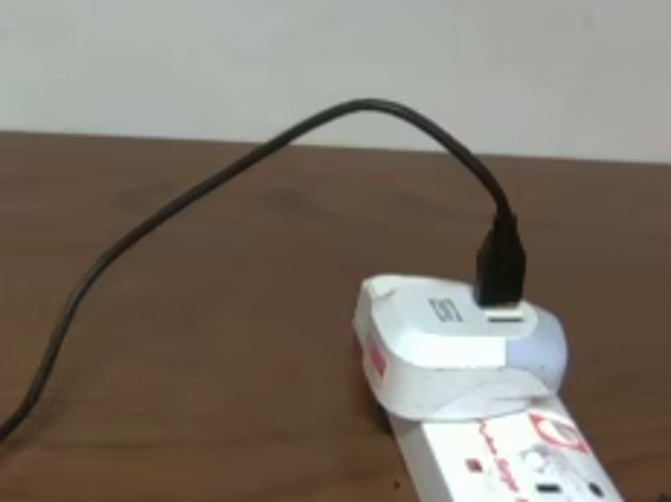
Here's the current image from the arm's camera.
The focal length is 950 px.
depth reading for the spot at <201, 430> (mm) ... 368
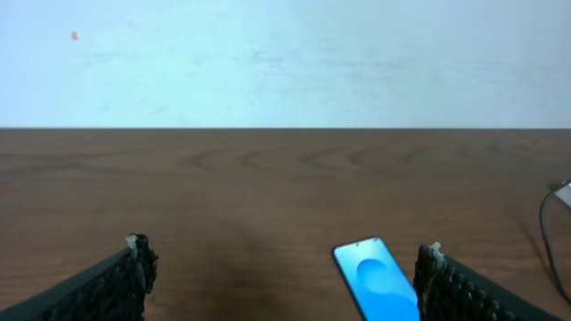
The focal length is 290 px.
depth reading for the spot at <539, 31> (mm) ... 545
